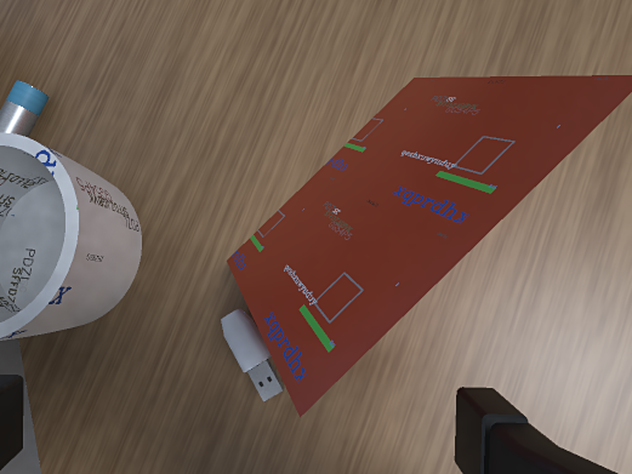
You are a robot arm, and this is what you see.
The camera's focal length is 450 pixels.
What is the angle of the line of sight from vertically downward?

9°.

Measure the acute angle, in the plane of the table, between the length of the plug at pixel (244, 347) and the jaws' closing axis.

58°.

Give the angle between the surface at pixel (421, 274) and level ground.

53°.

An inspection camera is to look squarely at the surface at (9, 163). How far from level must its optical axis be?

1°.

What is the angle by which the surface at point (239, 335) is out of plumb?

89°.

